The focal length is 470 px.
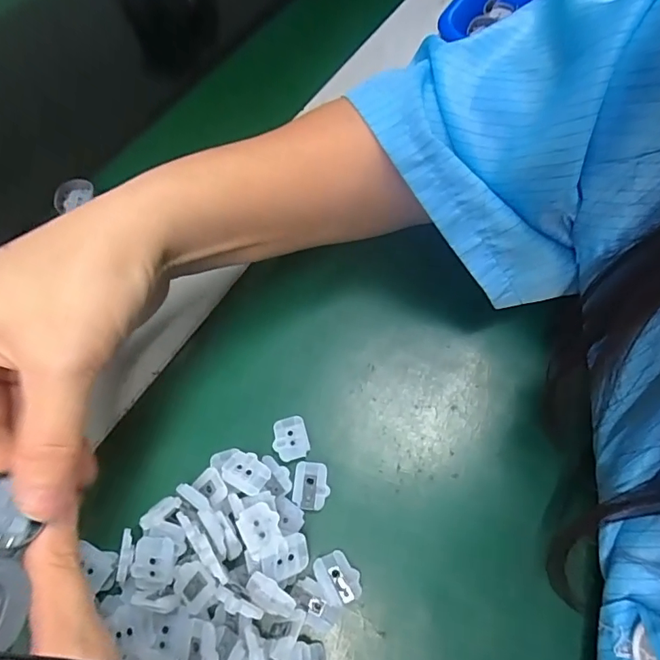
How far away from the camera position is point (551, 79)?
20.8 cm

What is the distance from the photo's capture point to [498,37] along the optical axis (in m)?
0.228

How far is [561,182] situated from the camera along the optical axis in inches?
7.91

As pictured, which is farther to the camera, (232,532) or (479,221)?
(479,221)

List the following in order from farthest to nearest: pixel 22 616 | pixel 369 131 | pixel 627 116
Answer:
1. pixel 369 131
2. pixel 627 116
3. pixel 22 616

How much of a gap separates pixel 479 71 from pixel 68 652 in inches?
10.94

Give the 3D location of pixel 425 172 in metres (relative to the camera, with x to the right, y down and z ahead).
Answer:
(0.044, -0.073, 0.218)

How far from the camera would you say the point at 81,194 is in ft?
1.047

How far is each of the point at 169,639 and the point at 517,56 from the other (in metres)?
0.300

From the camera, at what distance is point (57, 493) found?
15.7 cm

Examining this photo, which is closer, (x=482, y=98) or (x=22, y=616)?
(x=22, y=616)

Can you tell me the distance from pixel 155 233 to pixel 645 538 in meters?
0.213

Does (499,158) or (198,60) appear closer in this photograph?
(499,158)

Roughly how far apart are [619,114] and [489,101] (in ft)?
0.190

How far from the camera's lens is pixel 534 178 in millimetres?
207

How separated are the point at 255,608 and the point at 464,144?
0.734ft

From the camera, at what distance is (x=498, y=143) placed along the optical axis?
0.220 meters

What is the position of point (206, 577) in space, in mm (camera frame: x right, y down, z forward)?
(-49, 99, 188)

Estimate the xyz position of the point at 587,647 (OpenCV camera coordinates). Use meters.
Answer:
(0.107, 0.132, 0.196)

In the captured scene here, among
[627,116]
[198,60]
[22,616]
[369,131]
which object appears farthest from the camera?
[198,60]

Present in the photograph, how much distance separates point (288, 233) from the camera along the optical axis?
0.727 feet

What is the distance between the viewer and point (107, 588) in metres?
0.205

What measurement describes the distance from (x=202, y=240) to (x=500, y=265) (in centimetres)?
14.3
